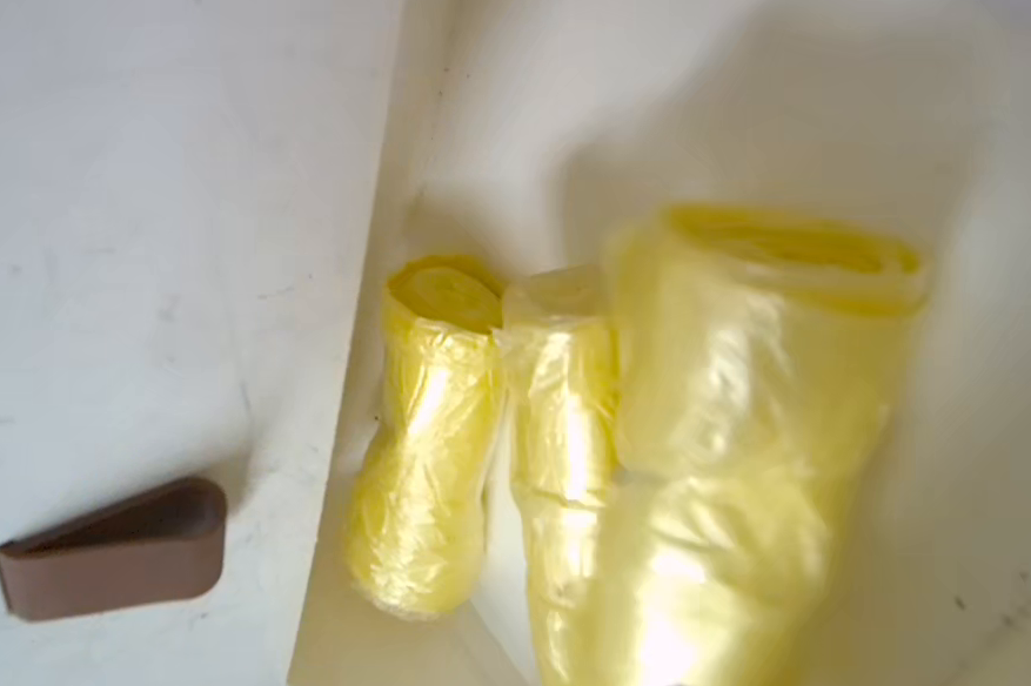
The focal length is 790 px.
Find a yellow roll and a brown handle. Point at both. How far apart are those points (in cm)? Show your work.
Yellow roll: at (558, 350), depth ~ 14.8 cm
Brown handle: at (144, 551), depth ~ 13.8 cm
Gap in the image plane ~ 8.0 cm
Depth gap = 14.8 - 13.8 = 1.0 cm
Total distance = sqrt(gap in the image plane**2 + depth gap**2) = sqrt(8.0**2 + 1.0**2) = 8.1 cm
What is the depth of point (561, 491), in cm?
15.7
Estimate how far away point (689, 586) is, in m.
0.139
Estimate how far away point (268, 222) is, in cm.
12.1
